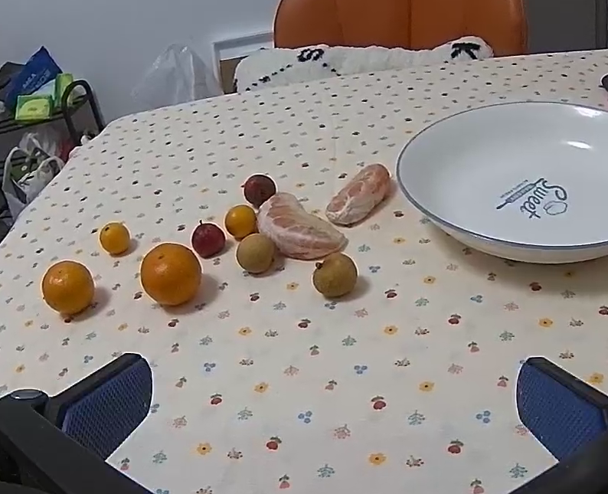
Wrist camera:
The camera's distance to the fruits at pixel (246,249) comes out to 39.3 centimetres.
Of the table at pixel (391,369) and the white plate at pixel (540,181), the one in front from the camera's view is the table.
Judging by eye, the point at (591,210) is 37.2 centimetres from the camera.
